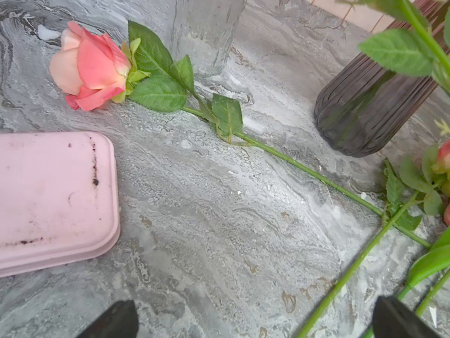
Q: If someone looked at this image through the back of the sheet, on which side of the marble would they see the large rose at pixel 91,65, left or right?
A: right
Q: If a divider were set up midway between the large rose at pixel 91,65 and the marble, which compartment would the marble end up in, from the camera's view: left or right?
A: right
